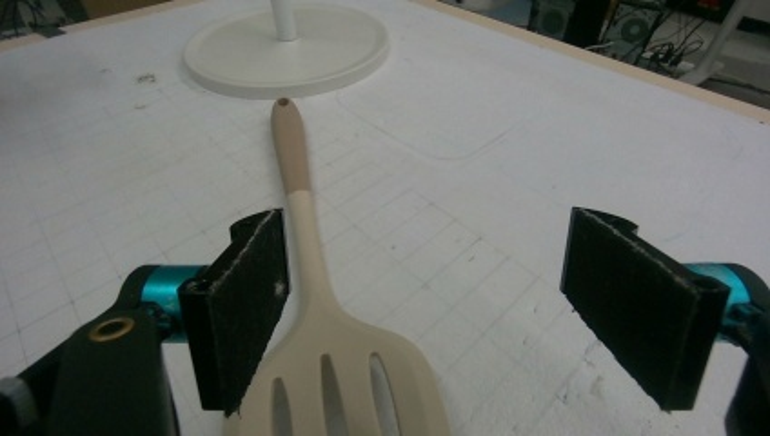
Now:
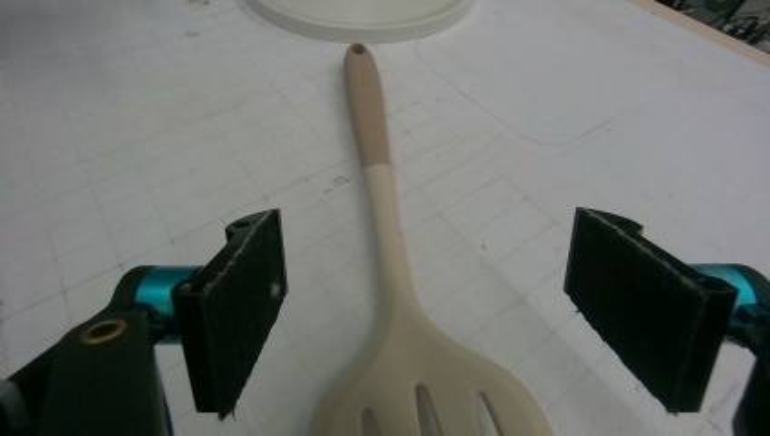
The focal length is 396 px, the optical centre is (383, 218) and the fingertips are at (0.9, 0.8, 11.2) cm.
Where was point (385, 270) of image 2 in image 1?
[303, 275]
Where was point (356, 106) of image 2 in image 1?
[281, 147]
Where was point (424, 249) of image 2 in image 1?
[340, 255]
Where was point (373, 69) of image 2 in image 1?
[296, 117]
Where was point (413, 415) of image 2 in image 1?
[316, 379]
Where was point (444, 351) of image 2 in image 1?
[348, 327]
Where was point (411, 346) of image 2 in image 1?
[320, 327]
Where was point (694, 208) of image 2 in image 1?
[575, 194]
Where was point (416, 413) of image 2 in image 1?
[321, 376]
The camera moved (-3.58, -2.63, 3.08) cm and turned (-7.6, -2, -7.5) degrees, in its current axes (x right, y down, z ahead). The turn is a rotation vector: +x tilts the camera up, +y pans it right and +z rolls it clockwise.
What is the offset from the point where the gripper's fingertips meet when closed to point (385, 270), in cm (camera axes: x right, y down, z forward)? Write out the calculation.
Same point in image 1: (303, 275)
Lens distortion: small
With the camera's turn undone = (303, 275) rotated by (7.6, 2, 7.5) degrees = (315, 212)
Parallax in x = 315 − 385 = -70 px
Pixels from centre = 315 − 383 = -68 px
Depth = (focal length × move right − pixels from centre × move ahead) / parallax = (396 × (-3.58) − (-68) × 3.08) / (-70) = (-1417.68 − (-209.44)) / (-70) = -1208.24 / (-70) = 17.3 cm
Right of the camera = (x − centre x) × depth / focal length = (385 − 383) × 17.3 / 396 = 0.1 cm
Down from the camera = (y − centre y) × depth / focal length = (270 − 218) × 17.3 / 396 = 2.3 cm
From the fingertips = (right, down, depth) − fingertips = (0.1, 2.3, 17.3) − (0.9, 0.8, 11.2) = (-0.8, 1.5, 6.1) cm
If I closed now, would that point be between the fingertips? no
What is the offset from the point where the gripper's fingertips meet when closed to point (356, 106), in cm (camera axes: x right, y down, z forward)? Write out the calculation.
Same point in image 1: (281, 147)
Lens distortion: small
With the camera's turn undone = (281, 147) rotated by (7.6, 2, 7.5) degrees = (306, 80)
Parallax in x = 306 − 356 = -50 px
Pixels from centre = 306 − 383 = -77 px
Depth = (focal length × move right − pixels from centre × move ahead) / parallax = (396 × (-3.58) − (-77) × 3.08) / (-50) = (-1417.68 − (-237.16)) / (-50) = -1180.52 / (-50) = 23.6 cm
Right of the camera = (x − centre x) × depth / focal length = (356 − 383) × 23.6 / 396 = -1.6 cm
Down from the camera = (y − centre y) × depth / focal length = (106 − 218) × 23.6 / 396 = -6.7 cm
From the fingertips = (right, down, depth) − fingertips = (-1.6, -6.7, 23.6) − (0.9, 0.8, 11.2) = (-2.5, -7.5, 12.4) cm
If I closed now, would that point be between the fingertips? no
